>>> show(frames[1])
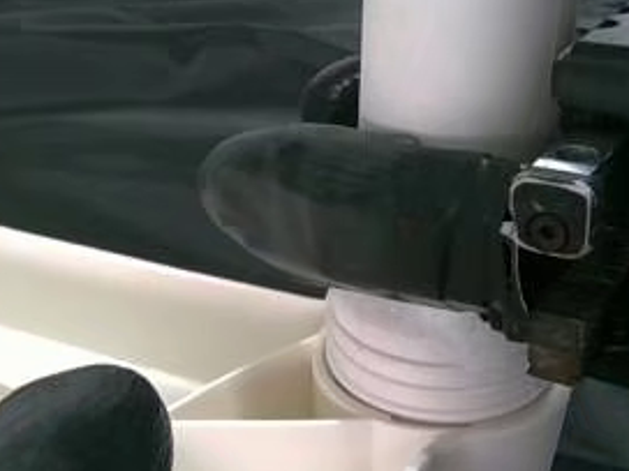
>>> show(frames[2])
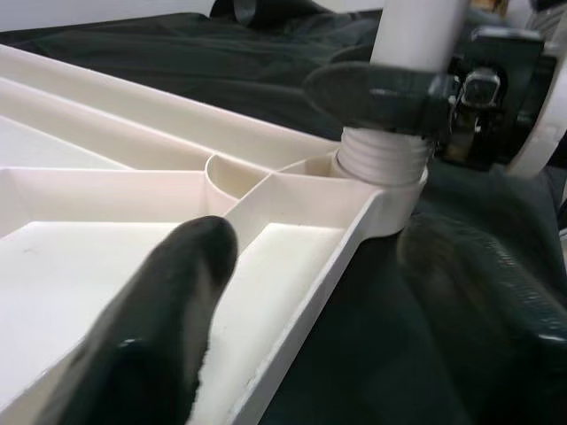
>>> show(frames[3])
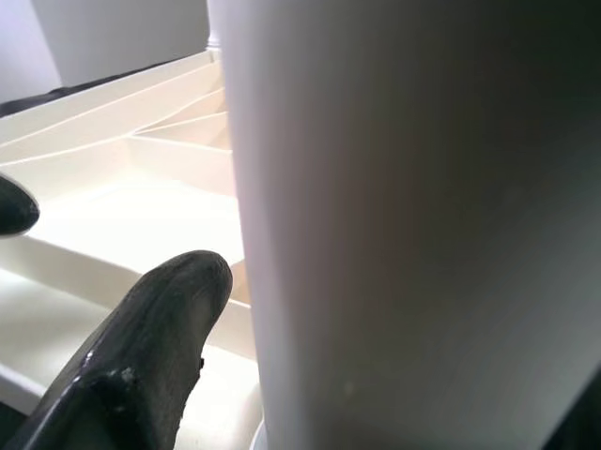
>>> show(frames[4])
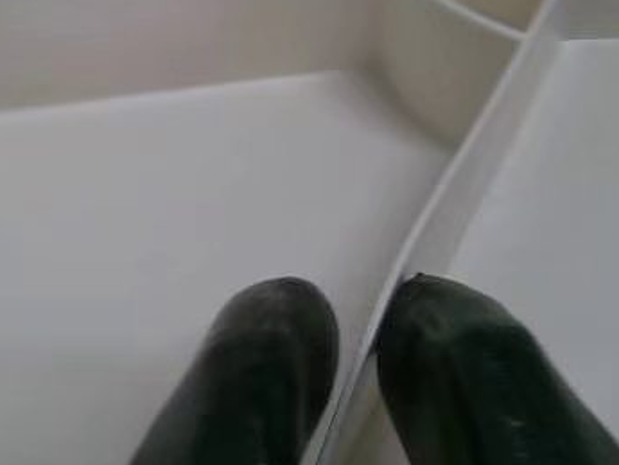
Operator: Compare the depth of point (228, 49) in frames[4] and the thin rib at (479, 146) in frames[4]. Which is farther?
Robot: Point (228, 49) in frames[4] is deeper.
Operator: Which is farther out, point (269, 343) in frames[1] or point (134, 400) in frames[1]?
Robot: Point (269, 343) in frames[1] is more distant.
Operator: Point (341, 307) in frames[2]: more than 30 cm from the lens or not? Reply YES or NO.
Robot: NO.
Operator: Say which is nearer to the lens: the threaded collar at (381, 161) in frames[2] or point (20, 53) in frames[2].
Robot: The threaded collar at (381, 161) in frames[2].
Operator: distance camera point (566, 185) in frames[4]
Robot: I'd estimate 12.8 cm.
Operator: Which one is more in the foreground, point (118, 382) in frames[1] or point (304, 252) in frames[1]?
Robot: point (118, 382) in frames[1]
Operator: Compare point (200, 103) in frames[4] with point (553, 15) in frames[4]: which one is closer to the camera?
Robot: It looks like point (553, 15) in frames[4] is nearer.
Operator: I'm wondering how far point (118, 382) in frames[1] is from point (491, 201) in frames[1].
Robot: Looks like 6.5 cm.
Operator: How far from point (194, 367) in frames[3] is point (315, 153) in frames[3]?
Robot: It comes to 4.9 cm.
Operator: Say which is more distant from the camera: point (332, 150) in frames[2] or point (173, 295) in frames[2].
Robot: Point (332, 150) in frames[2] is further away.
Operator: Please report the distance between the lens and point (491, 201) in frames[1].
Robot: The depth is 13.2 cm.
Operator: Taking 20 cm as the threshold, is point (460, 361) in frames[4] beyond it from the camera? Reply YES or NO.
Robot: NO.
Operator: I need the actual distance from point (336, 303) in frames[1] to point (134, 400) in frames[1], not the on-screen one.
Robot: My estimate is 8.3 cm.
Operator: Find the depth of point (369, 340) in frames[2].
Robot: It's 15.5 cm away.
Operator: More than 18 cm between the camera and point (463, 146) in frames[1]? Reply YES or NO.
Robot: NO.
